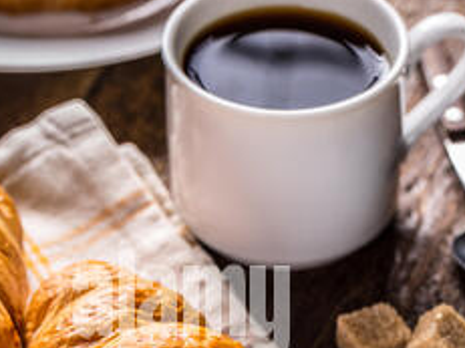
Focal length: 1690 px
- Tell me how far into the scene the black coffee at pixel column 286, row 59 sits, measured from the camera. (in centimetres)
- Around 55.4 centimetres.
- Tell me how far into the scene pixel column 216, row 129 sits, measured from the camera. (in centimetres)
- Around 53.4 centimetres.
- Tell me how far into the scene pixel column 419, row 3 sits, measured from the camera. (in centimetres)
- Around 67.4 centimetres.
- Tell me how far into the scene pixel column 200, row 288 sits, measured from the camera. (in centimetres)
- Around 55.3 centimetres.
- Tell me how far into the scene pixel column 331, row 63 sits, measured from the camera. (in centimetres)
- Around 55.2 centimetres.
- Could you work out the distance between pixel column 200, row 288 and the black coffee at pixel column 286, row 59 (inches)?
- Roughly 3.2 inches.
